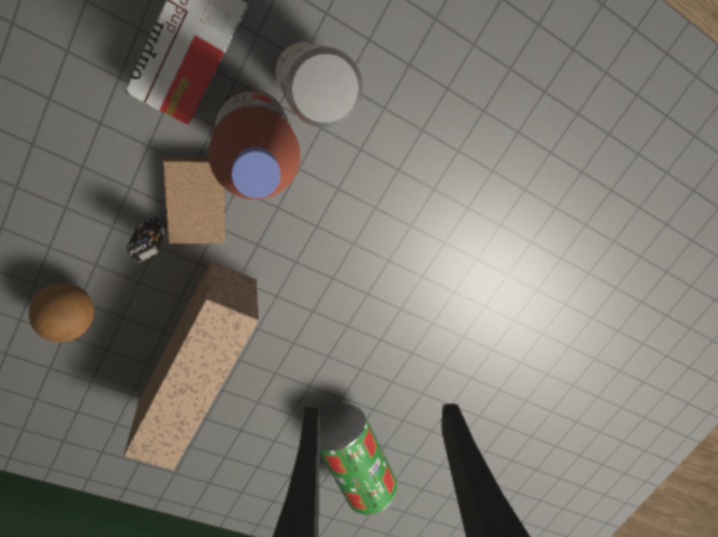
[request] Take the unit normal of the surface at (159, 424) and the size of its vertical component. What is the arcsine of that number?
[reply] Approx. 90 deg.
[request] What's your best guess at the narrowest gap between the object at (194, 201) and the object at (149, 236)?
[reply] Approx. 5 millimetres.
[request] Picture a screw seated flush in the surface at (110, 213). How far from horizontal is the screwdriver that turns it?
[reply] Approx. 90 deg.
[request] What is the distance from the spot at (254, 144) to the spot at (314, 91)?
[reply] Approx. 55 millimetres.
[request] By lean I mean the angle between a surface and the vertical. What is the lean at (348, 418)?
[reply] Approx. 0 deg.
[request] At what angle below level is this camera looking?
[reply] Approx. 62 deg.
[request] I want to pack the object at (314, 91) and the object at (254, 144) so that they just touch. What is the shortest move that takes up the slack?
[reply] Approx. 9 millimetres.
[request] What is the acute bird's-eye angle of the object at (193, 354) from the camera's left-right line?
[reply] Approx. 59 deg.
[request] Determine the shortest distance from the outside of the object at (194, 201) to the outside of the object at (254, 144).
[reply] Approx. 7 millimetres.
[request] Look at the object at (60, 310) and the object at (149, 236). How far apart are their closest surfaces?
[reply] Approx. 74 millimetres.
